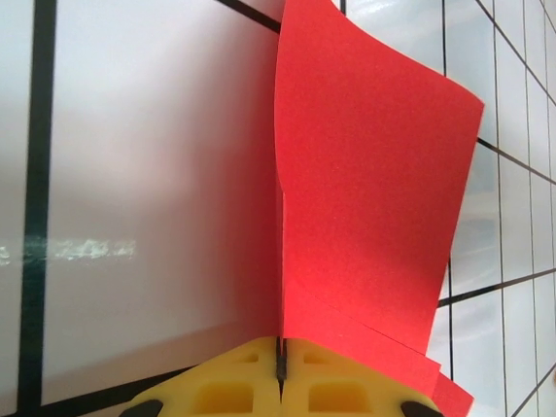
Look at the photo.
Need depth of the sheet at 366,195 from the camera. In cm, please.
13.8 centimeters
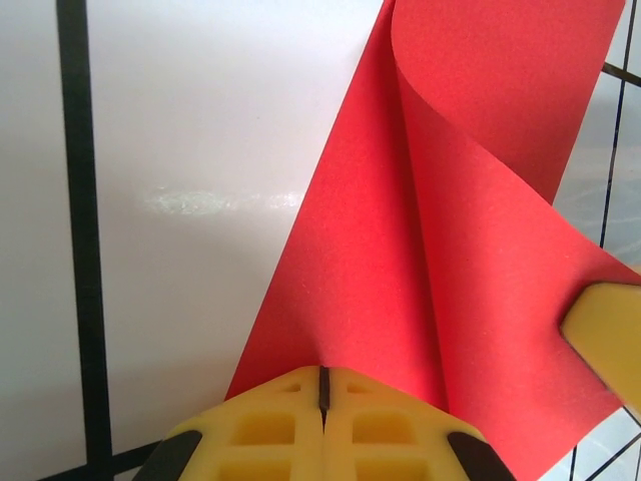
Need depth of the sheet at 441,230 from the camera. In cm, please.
9.2 centimeters
